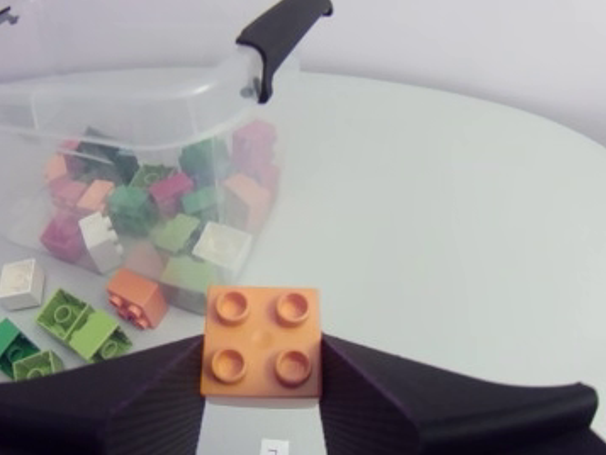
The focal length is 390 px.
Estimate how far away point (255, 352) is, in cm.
9.4
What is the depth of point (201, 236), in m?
0.182
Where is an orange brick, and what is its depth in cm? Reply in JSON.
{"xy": [267, 342], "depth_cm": 9.5}
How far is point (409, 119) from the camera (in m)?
0.412
